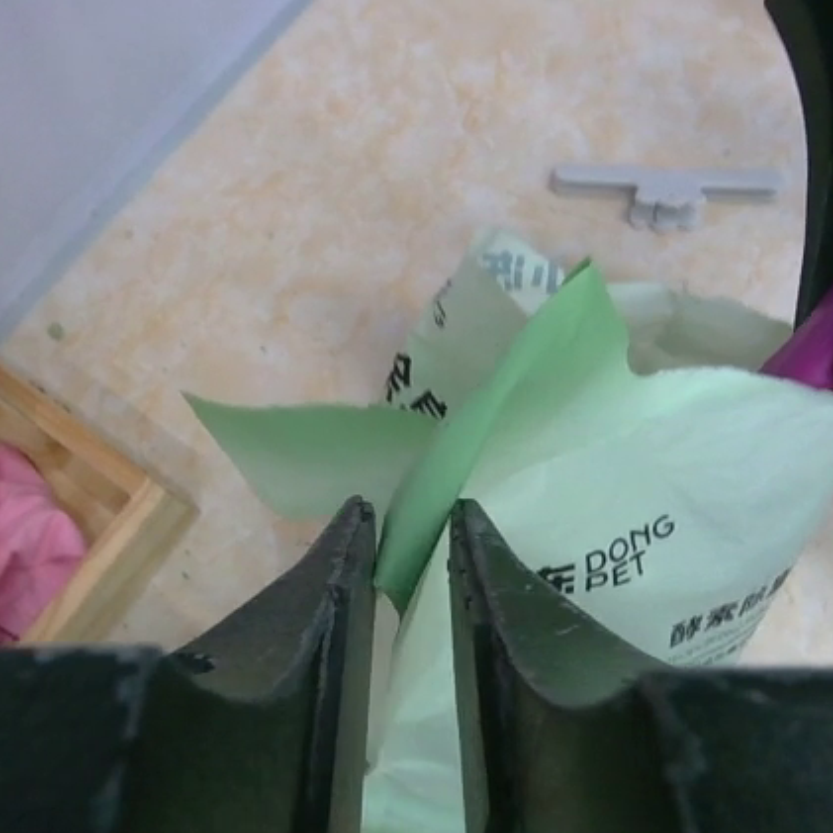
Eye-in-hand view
Pushing the bag at (661, 479) to the small grey clip moves it, in depth from the camera, farther
Best lateral move for the gripper to clear the small grey clip: left.
Best lateral move for the gripper to clear the bag at (661, 479): left.
